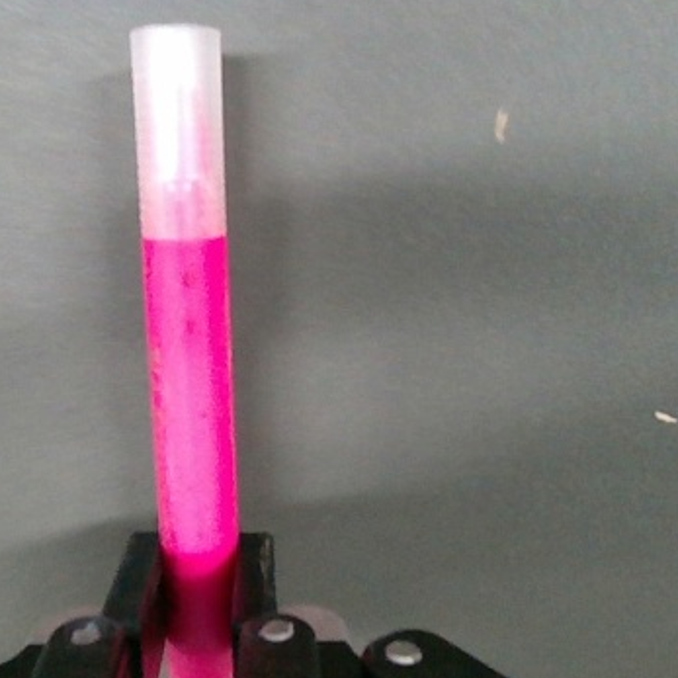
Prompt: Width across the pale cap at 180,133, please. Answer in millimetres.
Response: Looks like 14 millimetres.

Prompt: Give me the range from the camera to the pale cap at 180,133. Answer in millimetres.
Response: 123 millimetres or so.

